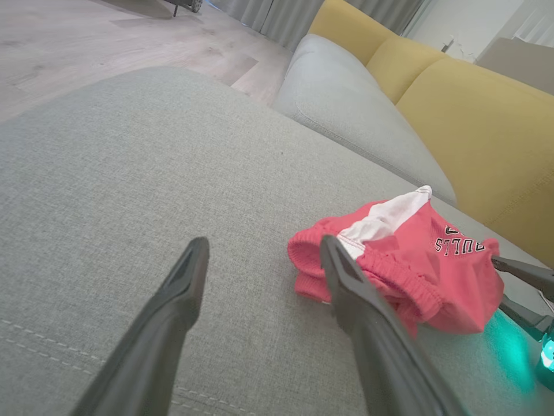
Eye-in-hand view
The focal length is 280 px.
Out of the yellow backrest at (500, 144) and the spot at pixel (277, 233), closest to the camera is the spot at pixel (277, 233).
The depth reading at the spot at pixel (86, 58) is 40 inches.
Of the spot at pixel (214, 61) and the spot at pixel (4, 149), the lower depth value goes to the spot at pixel (4, 149).
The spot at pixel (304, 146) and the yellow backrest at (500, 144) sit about 28 inches from each other.
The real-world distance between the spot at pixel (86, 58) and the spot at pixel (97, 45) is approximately 5 inches.
